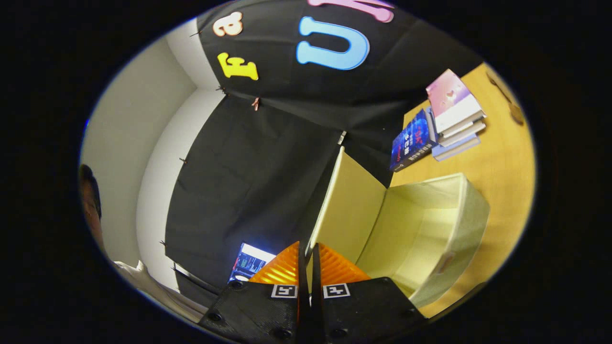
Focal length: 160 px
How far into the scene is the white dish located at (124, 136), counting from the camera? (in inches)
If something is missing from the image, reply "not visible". not visible
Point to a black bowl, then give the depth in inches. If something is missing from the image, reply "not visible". not visible
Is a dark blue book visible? yes
